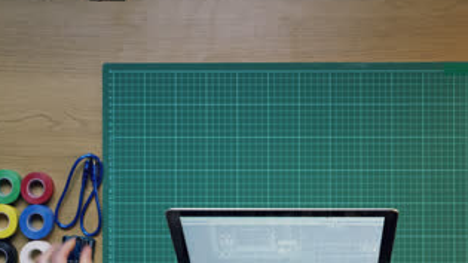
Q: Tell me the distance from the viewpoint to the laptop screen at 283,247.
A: 77.0 cm
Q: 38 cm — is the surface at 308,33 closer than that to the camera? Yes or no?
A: no
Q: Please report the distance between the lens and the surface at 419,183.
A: 87.7 cm
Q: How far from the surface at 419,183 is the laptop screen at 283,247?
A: 26.5 cm
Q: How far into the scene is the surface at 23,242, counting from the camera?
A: 87.4 cm
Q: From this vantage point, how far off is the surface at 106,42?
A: 88.3 cm
